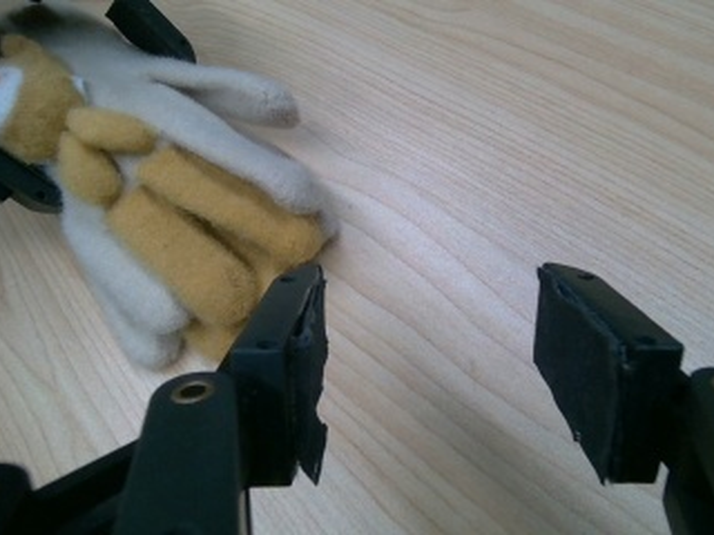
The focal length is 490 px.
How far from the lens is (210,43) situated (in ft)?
0.846

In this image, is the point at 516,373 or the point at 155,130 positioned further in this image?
the point at 155,130

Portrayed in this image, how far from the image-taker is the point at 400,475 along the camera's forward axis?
13.8 cm

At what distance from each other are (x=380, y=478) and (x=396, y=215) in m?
0.091

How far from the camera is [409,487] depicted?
0.136 meters

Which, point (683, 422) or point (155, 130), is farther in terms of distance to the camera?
point (155, 130)

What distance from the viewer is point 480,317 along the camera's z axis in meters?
0.155

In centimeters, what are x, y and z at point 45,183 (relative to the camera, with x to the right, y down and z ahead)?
(-11.8, -3.2, 19.2)

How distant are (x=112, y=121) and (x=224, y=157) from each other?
4.2 cm

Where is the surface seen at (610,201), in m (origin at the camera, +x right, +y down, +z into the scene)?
(0.090, -0.023, 0.165)

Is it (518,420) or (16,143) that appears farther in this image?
(16,143)

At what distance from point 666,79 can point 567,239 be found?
8.8cm

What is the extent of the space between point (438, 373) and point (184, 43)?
0.189 metres

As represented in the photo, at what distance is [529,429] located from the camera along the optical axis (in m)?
0.136

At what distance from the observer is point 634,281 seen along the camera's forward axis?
0.150 meters

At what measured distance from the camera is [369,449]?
0.143m

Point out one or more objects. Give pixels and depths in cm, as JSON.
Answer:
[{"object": "toy", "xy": [161, 224], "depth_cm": 16.6}]

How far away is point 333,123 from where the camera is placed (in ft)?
0.691
